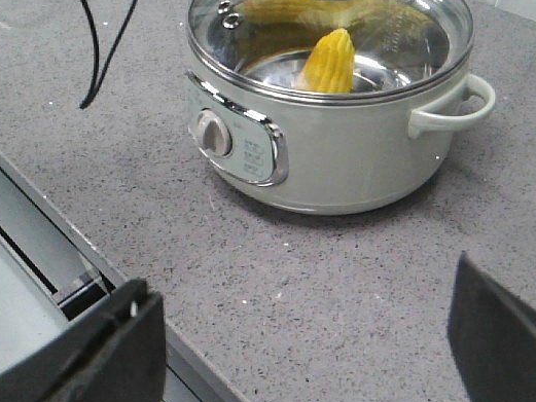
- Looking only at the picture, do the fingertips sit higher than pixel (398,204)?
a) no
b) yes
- a)
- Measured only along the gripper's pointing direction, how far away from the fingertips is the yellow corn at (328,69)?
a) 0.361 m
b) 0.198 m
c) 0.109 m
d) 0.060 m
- a)
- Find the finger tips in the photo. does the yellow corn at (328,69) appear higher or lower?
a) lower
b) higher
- b)
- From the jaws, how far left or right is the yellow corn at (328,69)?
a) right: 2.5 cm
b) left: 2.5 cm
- a)
